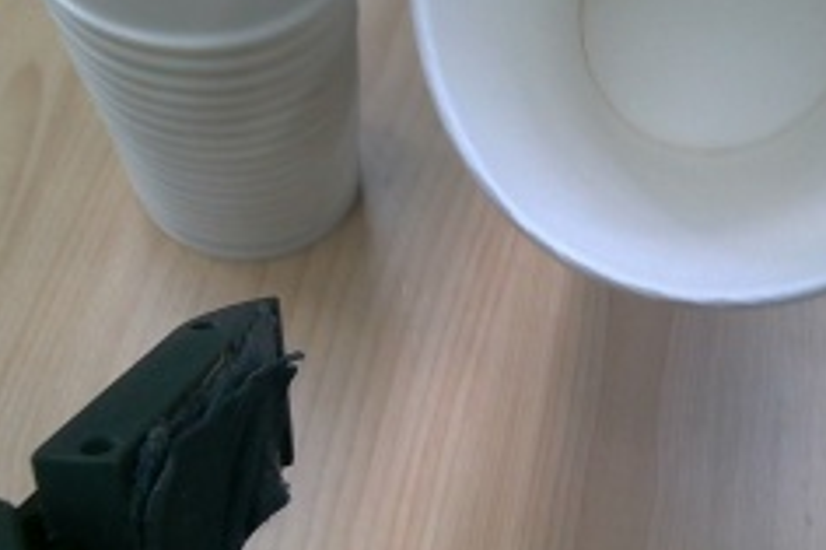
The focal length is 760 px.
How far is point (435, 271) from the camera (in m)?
0.25
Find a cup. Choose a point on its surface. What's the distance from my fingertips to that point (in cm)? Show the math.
Where the fingertips would meet: at (579, 380), depth ≈ 11.4 cm
Cup: at (201, 5), depth ≈ 15.2 cm
Forward = object depth - fingertip depth = 15.2 - 11.4 = 3.8 cm
Right of the fingertips ≈ -7.3 cm
Down from the fingertips ≈ -7.3 cm
Straight-line distance = √(forward² + right² + down²) = √(3.8² + (-7.3)² + (-7.3)²) = 11.0 cm
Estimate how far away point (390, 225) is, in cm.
25.7
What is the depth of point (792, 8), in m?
0.14
